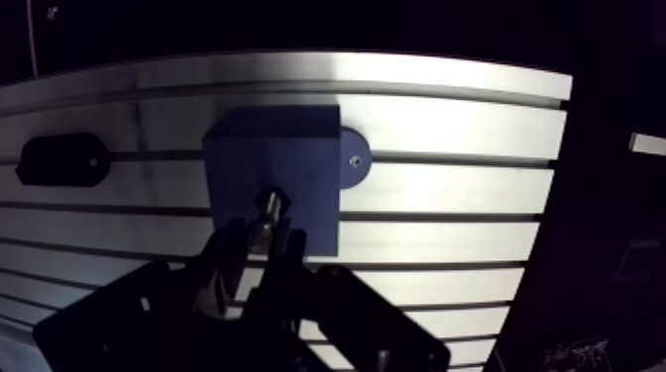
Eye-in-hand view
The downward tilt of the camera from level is 64 degrees.
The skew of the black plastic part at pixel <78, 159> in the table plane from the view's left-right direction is 3 degrees.
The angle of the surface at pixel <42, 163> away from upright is 77 degrees.
